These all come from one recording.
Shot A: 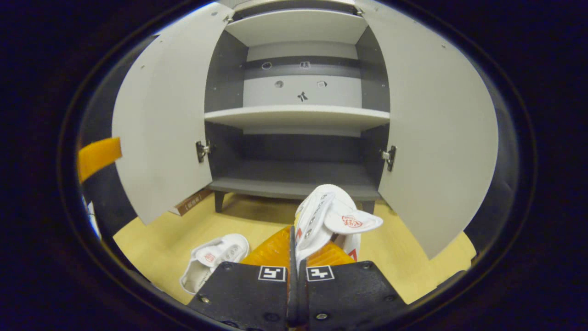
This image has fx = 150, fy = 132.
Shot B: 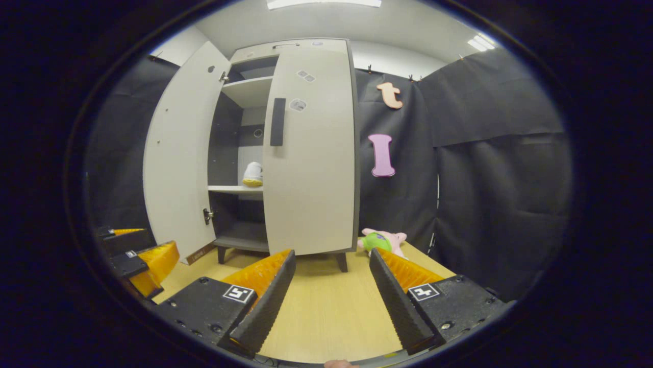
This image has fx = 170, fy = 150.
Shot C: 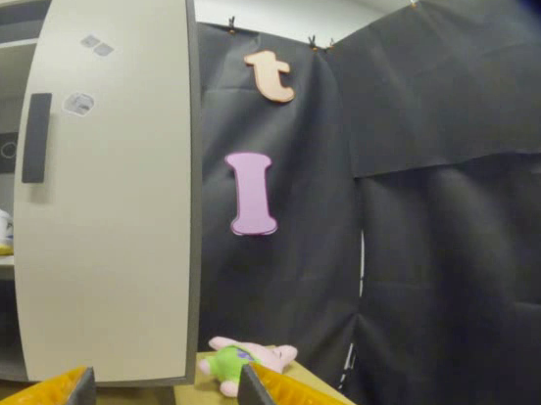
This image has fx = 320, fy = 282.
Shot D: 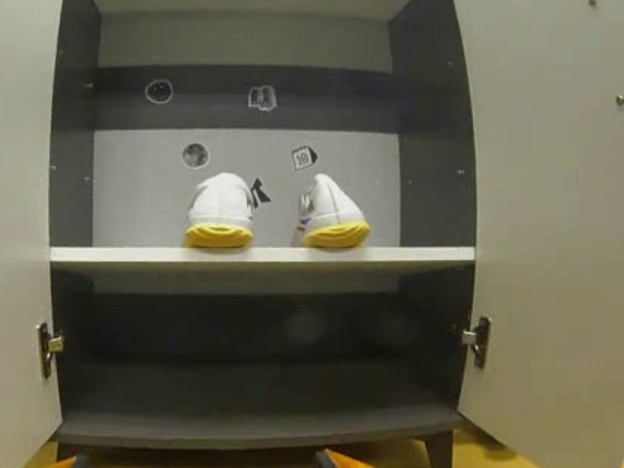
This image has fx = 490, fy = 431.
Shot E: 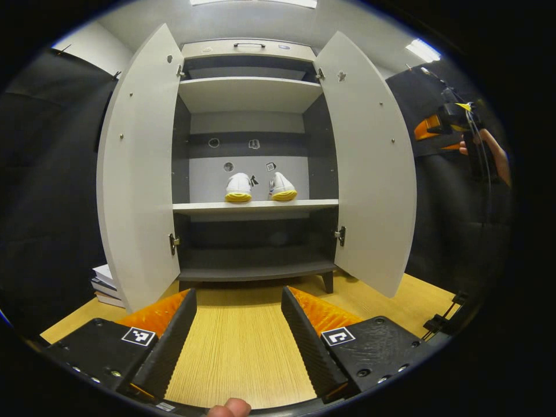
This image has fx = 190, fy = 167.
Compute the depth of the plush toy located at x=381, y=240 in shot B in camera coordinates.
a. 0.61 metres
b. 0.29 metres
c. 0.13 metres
a
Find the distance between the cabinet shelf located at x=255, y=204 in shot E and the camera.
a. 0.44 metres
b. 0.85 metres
a
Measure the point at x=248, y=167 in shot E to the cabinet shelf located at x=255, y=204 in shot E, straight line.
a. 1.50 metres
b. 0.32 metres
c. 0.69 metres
b
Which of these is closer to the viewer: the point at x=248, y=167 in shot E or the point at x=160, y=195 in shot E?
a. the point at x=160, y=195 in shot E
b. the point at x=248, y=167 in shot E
a
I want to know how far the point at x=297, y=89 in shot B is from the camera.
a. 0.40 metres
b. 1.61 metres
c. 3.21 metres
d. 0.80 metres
a
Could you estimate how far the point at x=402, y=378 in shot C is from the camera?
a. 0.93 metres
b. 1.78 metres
a
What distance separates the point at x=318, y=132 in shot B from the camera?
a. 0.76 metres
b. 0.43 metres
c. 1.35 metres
b
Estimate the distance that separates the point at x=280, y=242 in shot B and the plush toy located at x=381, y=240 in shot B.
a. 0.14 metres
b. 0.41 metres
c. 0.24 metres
b
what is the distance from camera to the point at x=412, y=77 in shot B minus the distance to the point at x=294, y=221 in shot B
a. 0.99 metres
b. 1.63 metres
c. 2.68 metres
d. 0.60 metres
d
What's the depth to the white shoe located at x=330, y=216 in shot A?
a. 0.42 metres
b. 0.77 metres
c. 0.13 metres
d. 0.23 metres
c
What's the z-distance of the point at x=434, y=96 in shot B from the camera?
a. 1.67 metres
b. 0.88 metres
b
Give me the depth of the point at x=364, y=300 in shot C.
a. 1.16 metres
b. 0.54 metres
a
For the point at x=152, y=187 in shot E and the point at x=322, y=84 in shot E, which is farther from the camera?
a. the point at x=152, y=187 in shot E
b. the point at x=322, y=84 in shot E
b
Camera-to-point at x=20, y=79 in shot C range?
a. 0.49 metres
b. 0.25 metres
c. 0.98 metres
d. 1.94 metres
a
